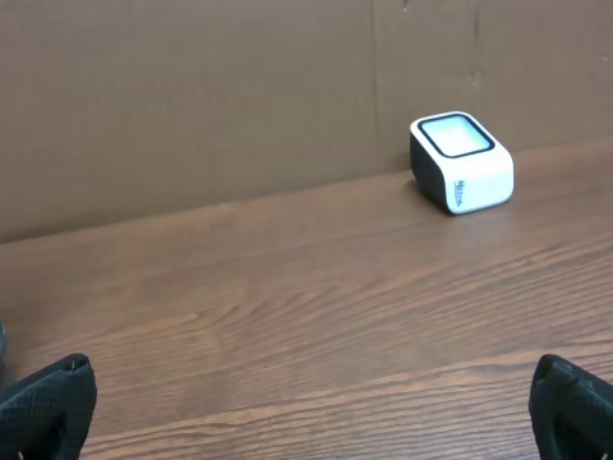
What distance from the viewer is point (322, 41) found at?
1.819 feet

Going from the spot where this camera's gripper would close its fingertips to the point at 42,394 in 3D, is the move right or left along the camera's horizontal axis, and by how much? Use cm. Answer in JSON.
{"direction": "left", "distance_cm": 4.9}

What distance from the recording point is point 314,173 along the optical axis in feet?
2.086

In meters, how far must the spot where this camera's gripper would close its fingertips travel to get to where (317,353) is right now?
0.246

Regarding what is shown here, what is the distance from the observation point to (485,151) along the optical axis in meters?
0.489

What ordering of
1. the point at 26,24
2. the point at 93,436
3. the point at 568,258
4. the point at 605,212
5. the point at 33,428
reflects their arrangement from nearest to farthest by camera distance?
1. the point at 33,428
2. the point at 93,436
3. the point at 568,258
4. the point at 605,212
5. the point at 26,24

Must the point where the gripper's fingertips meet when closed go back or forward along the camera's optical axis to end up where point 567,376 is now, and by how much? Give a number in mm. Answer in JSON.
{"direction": "back", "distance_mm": 17}

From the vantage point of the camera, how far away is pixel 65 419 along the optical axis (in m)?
0.085

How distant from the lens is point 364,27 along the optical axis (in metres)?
0.551

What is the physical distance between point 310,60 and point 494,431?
19.04 inches

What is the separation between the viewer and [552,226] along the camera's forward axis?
1.457ft

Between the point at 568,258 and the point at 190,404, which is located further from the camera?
the point at 568,258

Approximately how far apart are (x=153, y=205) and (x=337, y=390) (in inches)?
17.70

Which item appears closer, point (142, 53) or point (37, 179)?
point (142, 53)

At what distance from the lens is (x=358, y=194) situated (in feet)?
1.913

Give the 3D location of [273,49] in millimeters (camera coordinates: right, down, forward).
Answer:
(-43, -241, 553)

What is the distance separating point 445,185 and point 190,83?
36.0cm

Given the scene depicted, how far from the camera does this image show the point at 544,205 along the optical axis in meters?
0.487

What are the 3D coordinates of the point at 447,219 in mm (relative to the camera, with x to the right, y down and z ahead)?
(167, -13, 492)

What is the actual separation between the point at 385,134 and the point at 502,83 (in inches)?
7.28

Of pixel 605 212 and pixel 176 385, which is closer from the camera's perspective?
pixel 176 385

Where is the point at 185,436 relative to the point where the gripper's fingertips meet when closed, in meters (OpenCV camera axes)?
(-0.082, 0.107, 0.187)

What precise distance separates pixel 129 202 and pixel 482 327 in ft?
1.707

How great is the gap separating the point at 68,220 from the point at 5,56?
233mm

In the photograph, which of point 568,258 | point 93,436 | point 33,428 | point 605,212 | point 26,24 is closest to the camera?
point 33,428

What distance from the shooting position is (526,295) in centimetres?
35.8

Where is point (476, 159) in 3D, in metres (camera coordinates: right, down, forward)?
(0.197, -0.082, 0.479)
